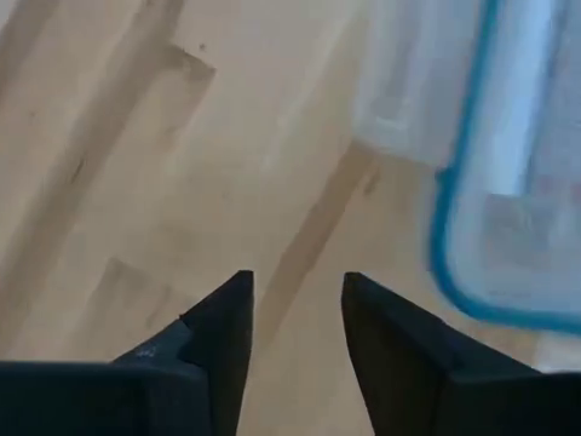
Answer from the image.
The spot at [52, 62] to the blue-rimmed lid near [551, 158], how far in mm? Answer in a sentence. The blue-rimmed lid near [551, 158] lies at a distance from the spot at [52, 62] of about 267 millimeters.
How much distance lies between the spot at [295, 223] and the spot at [461, 191], point to point in mm? Answer in a sentence. Between the spot at [295, 223] and the spot at [461, 191], the distance is 95 millimeters.
what is distance of the blue-rimmed lid near [551, 158] to the camera
I need it in mm. Answer in a sentence. From the viewpoint of this photo, the blue-rimmed lid near [551, 158] is 233 millimeters away.
